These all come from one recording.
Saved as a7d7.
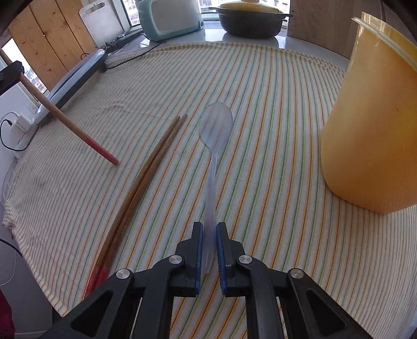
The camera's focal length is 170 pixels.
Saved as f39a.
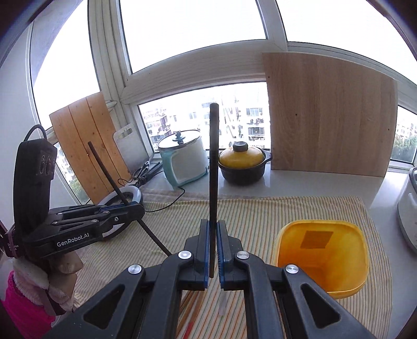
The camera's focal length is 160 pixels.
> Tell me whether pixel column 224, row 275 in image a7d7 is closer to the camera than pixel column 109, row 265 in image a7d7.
yep
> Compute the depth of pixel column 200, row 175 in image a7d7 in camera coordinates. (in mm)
~147 mm
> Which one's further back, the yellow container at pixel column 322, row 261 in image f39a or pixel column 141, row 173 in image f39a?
pixel column 141, row 173 in image f39a
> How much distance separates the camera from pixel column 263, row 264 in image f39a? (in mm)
~70 mm
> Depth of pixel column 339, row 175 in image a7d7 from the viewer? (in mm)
~108 mm
